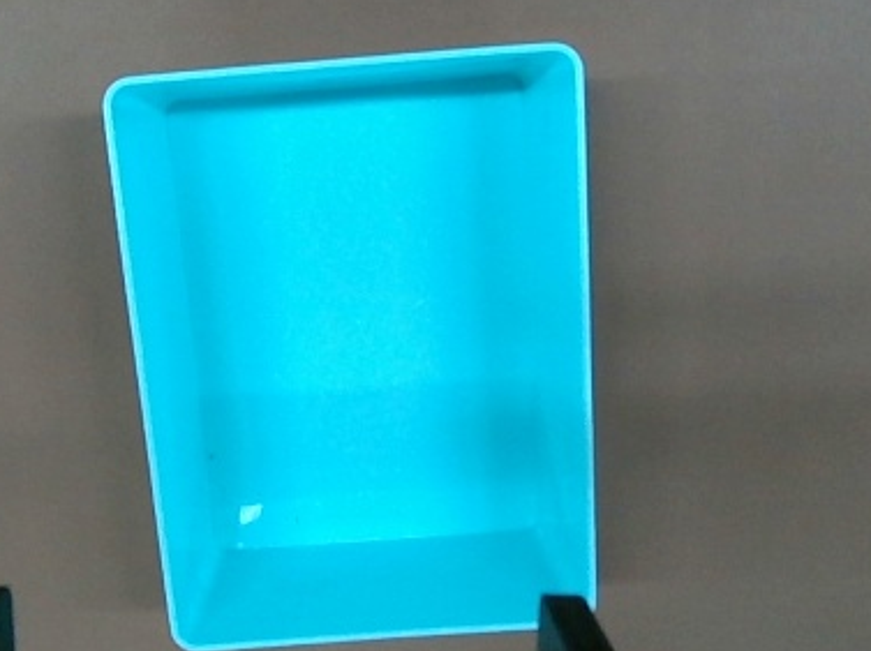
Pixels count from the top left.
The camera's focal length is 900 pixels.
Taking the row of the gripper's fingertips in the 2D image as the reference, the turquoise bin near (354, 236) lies above it.
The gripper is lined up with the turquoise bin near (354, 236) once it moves 2 cm right and 5 cm up.
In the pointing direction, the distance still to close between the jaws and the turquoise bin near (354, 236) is 40 cm.
